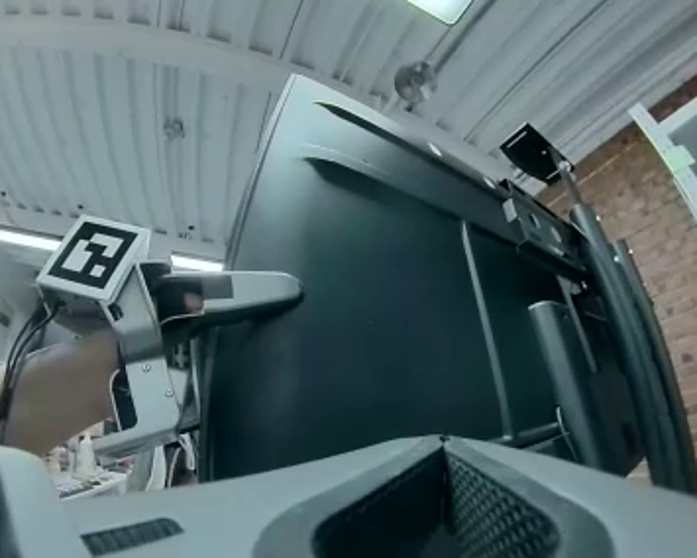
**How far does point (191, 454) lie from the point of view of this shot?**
Approx. 1.32 m.

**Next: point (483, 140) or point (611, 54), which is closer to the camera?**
Point (611, 54).

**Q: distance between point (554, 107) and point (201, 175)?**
Approx. 2.55 m.

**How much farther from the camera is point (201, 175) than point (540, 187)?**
Approx. 0.62 m.

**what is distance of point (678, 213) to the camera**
Approx. 0.80 m.

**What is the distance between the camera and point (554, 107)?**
Approx. 1.45 m.

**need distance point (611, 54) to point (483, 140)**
Approx. 0.99 m.

